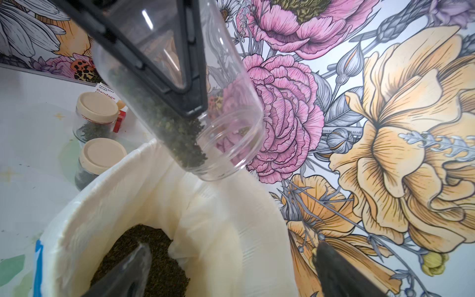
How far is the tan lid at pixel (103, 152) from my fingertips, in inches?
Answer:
15.0 inches
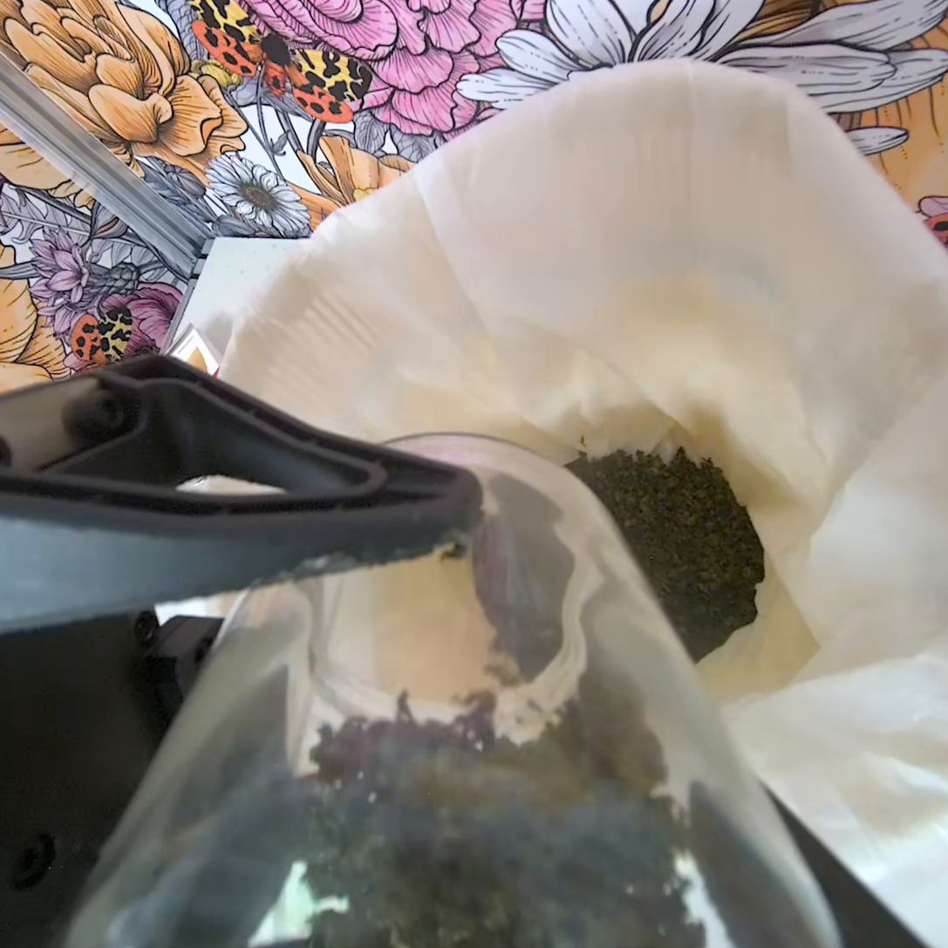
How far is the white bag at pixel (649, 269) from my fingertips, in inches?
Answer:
9.8 inches
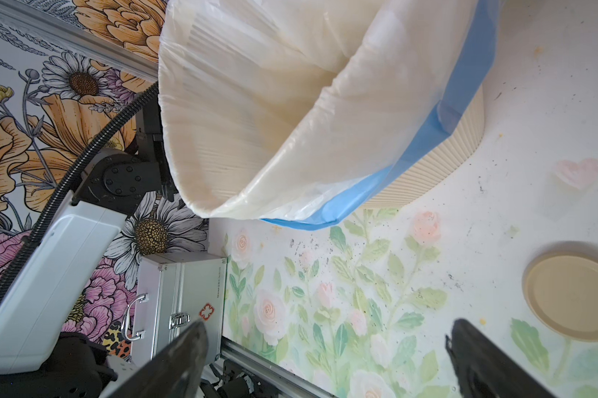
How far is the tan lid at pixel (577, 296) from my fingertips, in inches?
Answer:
12.2 inches
